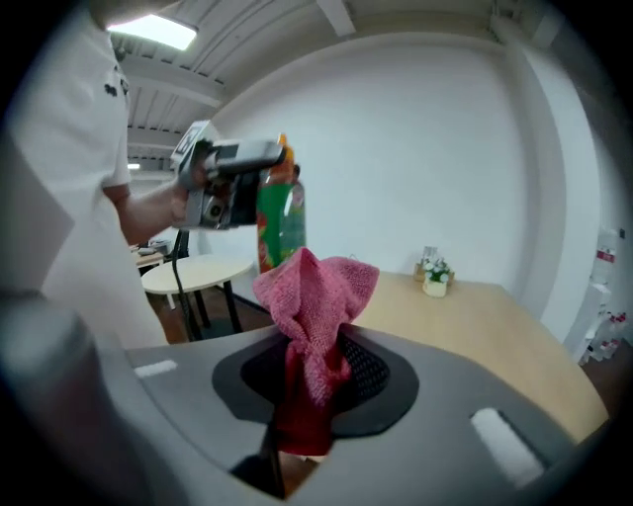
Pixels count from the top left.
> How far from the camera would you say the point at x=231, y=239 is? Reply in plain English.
The point at x=231, y=239 is at a depth of 159.4 cm.
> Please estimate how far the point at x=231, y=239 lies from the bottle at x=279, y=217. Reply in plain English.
Measured point to point, the point at x=231, y=239 and the bottle at x=279, y=217 are 175.2 cm apart.
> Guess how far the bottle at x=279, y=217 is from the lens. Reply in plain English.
The camera is separated from the bottle at x=279, y=217 by 13.4 cm.
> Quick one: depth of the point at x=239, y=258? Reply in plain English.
The depth of the point at x=239, y=258 is 136.6 cm.
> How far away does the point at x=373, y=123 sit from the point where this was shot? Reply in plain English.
The depth of the point at x=373, y=123 is 78.8 cm.
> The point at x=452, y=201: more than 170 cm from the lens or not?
no
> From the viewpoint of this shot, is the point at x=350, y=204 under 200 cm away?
yes
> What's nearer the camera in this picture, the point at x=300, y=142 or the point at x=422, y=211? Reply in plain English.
Between the point at x=300, y=142 and the point at x=422, y=211, the one that comes first in depth is the point at x=422, y=211.
